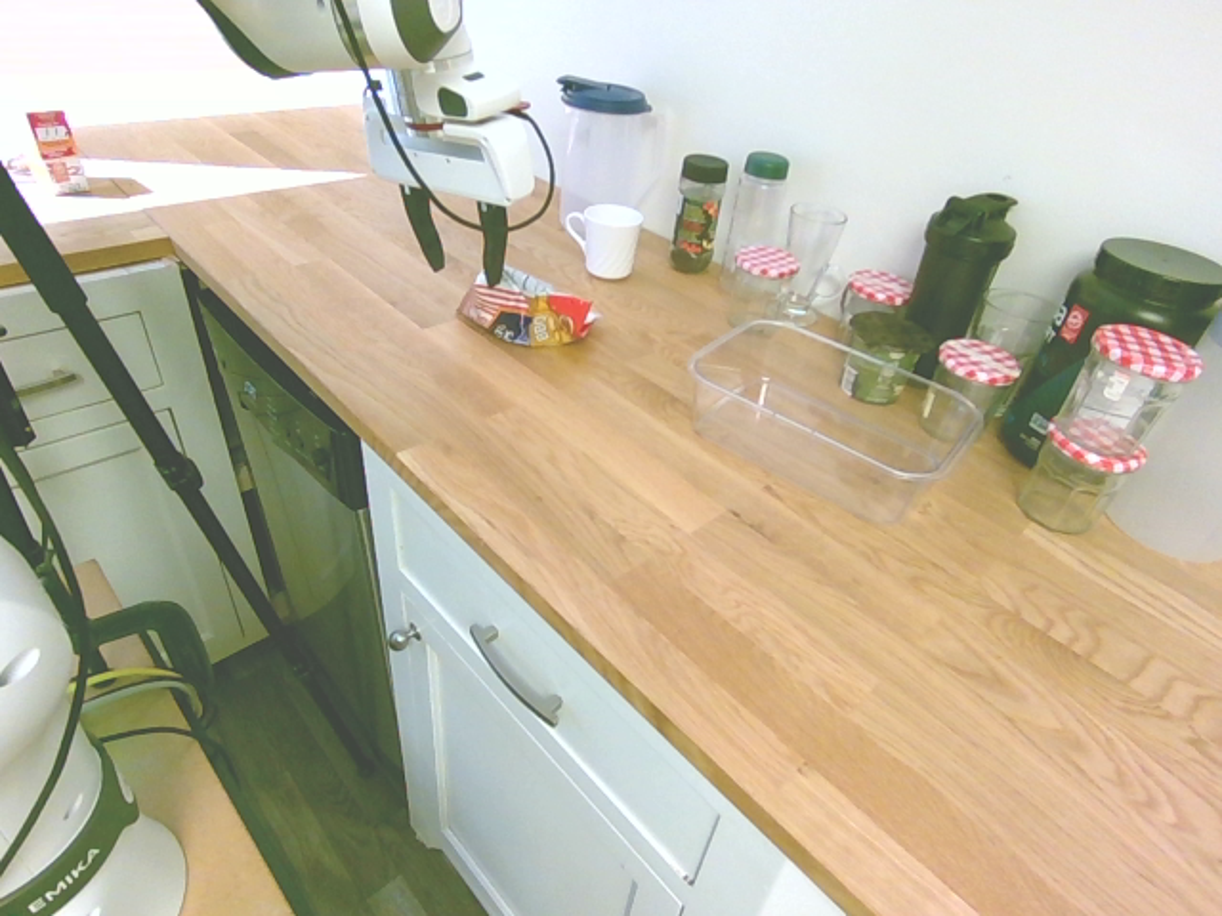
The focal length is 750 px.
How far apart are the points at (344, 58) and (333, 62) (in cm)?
1.2
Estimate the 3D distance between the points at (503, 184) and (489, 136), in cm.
4.3
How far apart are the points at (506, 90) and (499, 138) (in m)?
0.04
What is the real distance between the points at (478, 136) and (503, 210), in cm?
8.8
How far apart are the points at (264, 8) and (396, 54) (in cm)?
9.6
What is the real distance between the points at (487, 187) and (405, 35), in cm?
16.3
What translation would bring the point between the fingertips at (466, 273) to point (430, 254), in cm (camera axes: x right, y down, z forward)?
-4.0, -2.1, 0.2
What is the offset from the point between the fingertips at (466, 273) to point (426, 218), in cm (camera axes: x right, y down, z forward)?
-3.9, -5.5, -1.9
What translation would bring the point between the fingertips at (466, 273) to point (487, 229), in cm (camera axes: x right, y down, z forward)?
3.5, -2.6, -7.2
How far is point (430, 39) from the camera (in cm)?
57.3
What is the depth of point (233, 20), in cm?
55.3
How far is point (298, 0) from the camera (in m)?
0.55
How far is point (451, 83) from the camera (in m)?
0.66
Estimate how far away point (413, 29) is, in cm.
55.9
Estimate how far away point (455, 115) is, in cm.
66.1
